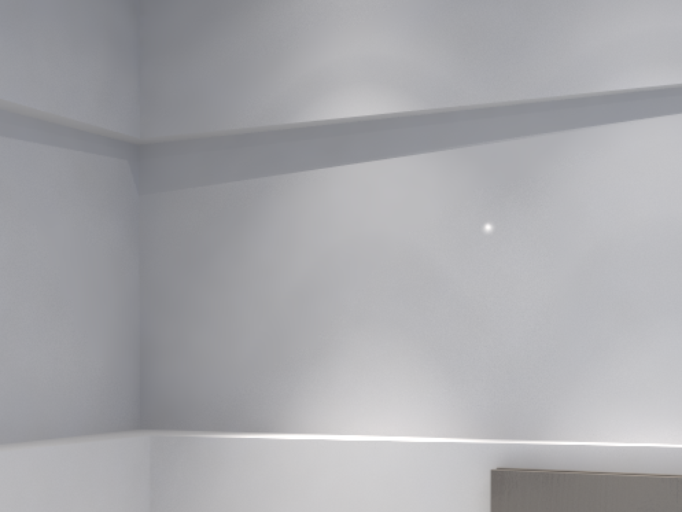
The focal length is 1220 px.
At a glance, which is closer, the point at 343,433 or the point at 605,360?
the point at 605,360

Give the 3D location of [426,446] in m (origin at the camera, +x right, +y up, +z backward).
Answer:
(0.27, -0.62, -3.97)

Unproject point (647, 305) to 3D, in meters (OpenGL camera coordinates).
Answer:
(0.95, -0.16, -3.88)

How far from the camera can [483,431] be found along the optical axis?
4.06m

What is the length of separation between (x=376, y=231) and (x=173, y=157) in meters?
0.89

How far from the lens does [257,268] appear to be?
14.6 ft

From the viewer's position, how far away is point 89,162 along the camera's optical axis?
4.39 meters

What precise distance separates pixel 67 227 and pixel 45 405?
0.64 metres

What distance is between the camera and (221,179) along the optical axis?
4531 millimetres

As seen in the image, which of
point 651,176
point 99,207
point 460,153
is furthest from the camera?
point 99,207

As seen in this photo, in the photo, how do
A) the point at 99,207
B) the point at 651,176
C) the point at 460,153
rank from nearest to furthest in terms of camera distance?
1. the point at 651,176
2. the point at 460,153
3. the point at 99,207

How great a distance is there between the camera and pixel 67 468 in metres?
3.86

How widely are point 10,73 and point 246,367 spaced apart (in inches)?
53.4

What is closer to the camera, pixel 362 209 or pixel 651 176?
pixel 651 176

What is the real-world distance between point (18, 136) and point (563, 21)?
5.95ft

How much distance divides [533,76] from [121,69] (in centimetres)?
149

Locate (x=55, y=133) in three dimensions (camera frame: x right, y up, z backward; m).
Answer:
(-1.00, 0.43, -4.21)

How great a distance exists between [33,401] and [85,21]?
1342mm

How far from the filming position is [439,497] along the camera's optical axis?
3938 mm

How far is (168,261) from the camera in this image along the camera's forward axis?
4.61 meters

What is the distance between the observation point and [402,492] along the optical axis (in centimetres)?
398

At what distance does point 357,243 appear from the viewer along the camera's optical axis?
4.29m

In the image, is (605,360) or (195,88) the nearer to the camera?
(605,360)
